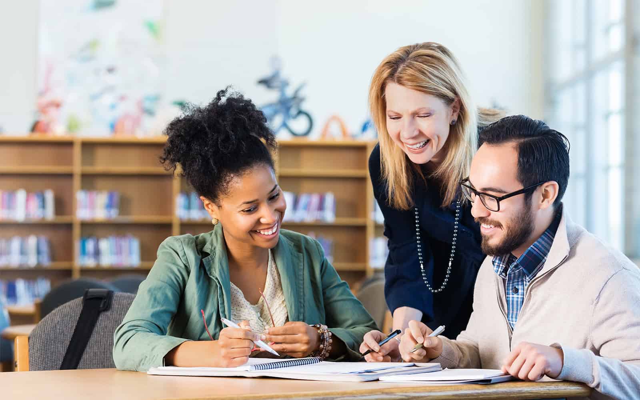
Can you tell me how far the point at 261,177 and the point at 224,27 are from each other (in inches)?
248

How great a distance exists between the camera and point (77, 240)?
6.63m

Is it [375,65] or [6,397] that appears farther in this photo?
[375,65]

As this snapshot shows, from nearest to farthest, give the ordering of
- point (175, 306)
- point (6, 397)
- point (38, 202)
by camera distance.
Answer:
point (6, 397), point (175, 306), point (38, 202)

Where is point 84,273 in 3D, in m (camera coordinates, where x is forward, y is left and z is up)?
(6.79, 2.27, -0.70)

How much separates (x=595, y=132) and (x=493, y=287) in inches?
228

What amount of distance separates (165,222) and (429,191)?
5.02m

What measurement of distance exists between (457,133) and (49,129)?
587 cm

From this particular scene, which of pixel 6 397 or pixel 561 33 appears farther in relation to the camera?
pixel 561 33

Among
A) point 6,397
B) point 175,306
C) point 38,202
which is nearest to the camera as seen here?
point 6,397

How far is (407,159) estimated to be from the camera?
2109mm

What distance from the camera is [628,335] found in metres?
1.29

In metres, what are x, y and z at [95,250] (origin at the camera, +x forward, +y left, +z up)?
(6.68, 2.12, -0.48)

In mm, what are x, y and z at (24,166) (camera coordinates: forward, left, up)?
(6777, 2840, 325)

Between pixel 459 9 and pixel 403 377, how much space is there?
24.4ft

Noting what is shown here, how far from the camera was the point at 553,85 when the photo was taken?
7871mm

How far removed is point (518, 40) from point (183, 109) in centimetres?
693

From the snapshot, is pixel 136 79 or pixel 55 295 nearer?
pixel 55 295

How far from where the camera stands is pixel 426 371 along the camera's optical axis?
137 cm

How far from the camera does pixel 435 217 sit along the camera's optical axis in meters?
2.17

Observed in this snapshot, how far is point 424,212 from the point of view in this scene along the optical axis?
2.19 meters

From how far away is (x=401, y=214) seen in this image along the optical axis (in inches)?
88.2

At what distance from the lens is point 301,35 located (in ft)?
26.2
